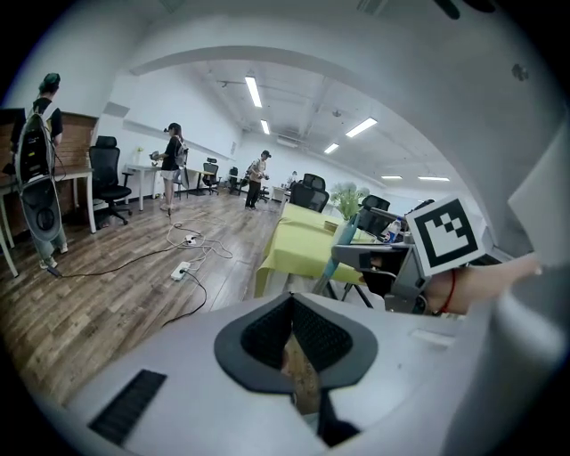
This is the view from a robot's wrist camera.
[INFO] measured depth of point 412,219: 4.2 inches.
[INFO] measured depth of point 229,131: 166.6 inches.
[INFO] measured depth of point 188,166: 120.6 inches.
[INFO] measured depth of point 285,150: 215.7 inches.
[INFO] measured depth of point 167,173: 71.0 inches.
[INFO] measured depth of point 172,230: 60.3 inches.
